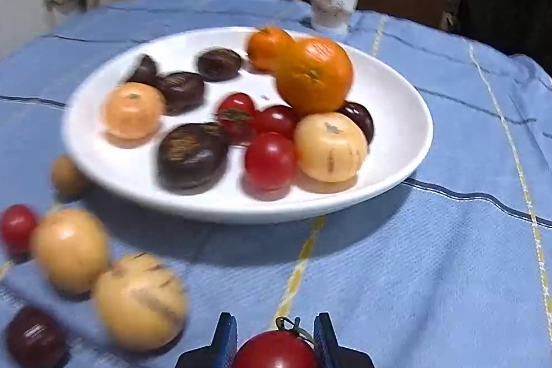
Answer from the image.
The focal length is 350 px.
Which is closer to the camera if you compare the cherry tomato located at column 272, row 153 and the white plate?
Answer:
The cherry tomato.
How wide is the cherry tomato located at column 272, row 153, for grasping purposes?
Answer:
2.6cm.
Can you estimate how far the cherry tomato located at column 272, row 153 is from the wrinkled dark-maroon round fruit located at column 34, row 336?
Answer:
14.2cm.
